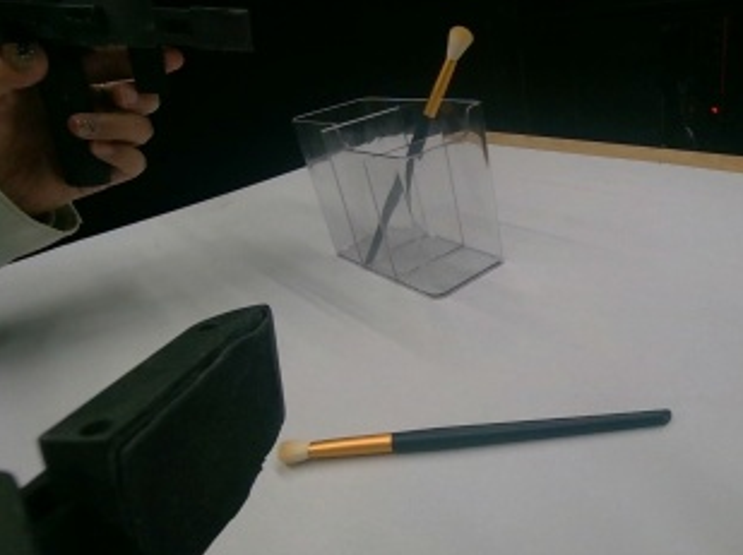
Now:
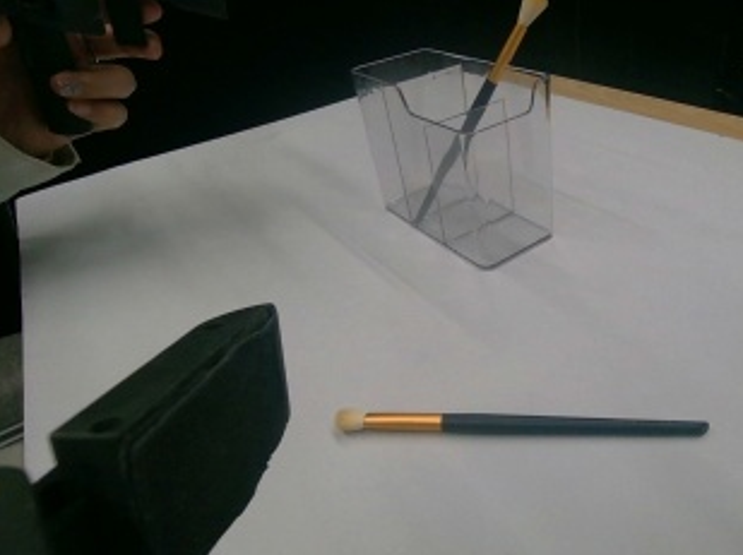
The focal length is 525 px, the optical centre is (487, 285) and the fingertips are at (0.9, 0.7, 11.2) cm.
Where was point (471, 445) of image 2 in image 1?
[424, 461]
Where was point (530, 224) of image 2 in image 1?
[481, 254]
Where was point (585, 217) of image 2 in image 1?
[535, 243]
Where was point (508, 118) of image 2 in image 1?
[446, 143]
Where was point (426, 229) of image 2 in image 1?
[376, 268]
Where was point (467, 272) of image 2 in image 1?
[419, 302]
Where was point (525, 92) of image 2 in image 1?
[460, 122]
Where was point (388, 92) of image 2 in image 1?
[330, 133]
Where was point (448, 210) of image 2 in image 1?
[398, 250]
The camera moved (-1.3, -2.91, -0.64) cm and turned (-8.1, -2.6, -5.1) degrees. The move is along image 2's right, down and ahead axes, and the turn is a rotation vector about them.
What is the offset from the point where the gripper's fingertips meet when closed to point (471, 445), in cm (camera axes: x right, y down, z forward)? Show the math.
Match in image 1: (424, 461)
Lens distortion: small
Without the rotation = (424, 461) rotated by (8.1, 2.6, 5.1) degrees = (438, 376)
Shift in y = 376 - 445 = -69 px
Pixels from centre = 376 - 285 = 91 px
Depth = (focal length · move down - pixels from centre · move ahead) / shift = (525 · (-2.91) - 91 · (-0.64)) / (-69) = (-1527.75 - (-58.24)) / (-69) = -1469.51 / (-69) = 21.3 cm
Right of the camera = (x - centre x) · depth / focal length = (471 - 487) · 21.3 / 525 = -0.6 cm
Down from the camera = (y - centre y) · depth / focal length = (445 - 285) · 21.3 / 525 = 6.5 cm
From the fingertips = (right, down, depth) - fingertips = (-0.6, 6.5, 21.3) - (0.9, 0.7, 11.2) = (-1.5, 5.8, 10.1) cm
If I closed now, would that point be between the fingertips? no
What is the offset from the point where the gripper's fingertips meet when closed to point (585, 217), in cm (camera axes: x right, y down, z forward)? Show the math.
Match in image 1: (535, 243)
Lens distortion: small
Without the rotation = (535, 243) rotated by (8.1, 2.6, 5.1) degrees = (567, 172)
Shift in y = 172 - 217 = -45 px
Pixels from centre = 172 - 285 = -113 px
Depth = (focal length · move down - pixels from centre · move ahead) / shift = (525 · (-2.91) - (-113) · (-0.64)) / (-45) = (-1527.75 - 72.32) / (-45) = -1600.07 / (-45) = 35.6 cm
Right of the camera = (x - centre x) · depth / focal length = (585 - 487) · 35.6 / 525 = 6.6 cm
Down from the camera = (y - centre y) · depth / focal length = (217 - 285) · 35.6 / 525 = -4.6 cm
From the fingertips = (right, down, depth) - fingertips = (6.6, -4.6, 35.6) - (0.9, 0.7, 11.2) = (5.7, -5.3, 24.4) cm
If I closed now, would that point be between the fingertips? no
